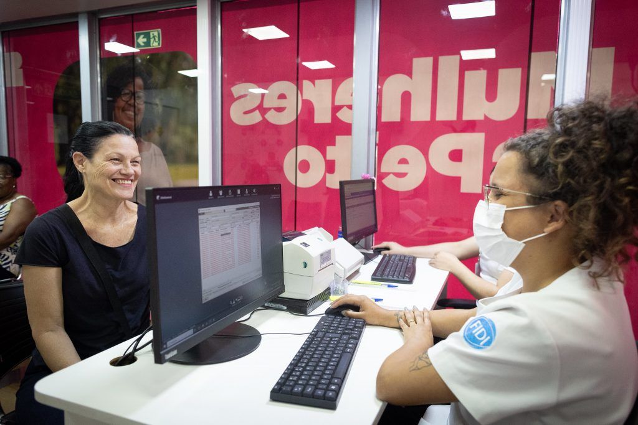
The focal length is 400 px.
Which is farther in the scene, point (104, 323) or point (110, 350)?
point (104, 323)

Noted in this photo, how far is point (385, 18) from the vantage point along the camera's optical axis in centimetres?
322

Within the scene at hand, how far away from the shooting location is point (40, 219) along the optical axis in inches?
58.4

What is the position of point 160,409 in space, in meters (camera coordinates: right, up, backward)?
(-0.36, -0.45, -0.91)

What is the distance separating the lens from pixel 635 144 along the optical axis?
860 millimetres

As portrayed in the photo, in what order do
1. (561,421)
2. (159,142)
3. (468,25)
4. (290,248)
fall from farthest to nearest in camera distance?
(159,142), (468,25), (290,248), (561,421)

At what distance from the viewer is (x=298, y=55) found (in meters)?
3.52

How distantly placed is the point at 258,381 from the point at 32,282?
3.18 feet

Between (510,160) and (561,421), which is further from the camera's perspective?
(510,160)

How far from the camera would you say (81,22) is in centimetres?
415

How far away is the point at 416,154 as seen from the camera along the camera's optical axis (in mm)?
3238

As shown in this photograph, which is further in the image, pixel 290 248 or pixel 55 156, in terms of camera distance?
pixel 55 156

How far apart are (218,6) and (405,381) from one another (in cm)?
384

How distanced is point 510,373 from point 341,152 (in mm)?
2756

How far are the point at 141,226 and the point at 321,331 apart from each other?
0.97 meters

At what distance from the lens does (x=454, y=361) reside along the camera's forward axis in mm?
885

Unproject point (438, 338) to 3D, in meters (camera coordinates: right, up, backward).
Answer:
(0.66, -0.70, -2.19)

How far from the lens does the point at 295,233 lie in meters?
1.89

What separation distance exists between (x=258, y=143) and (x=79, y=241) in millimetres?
2387

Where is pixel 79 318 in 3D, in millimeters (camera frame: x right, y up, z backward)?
(-903, -402, -1494)

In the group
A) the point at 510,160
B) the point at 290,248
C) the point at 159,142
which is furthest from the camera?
the point at 159,142

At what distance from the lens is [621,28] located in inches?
107

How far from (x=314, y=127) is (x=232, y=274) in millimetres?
2497
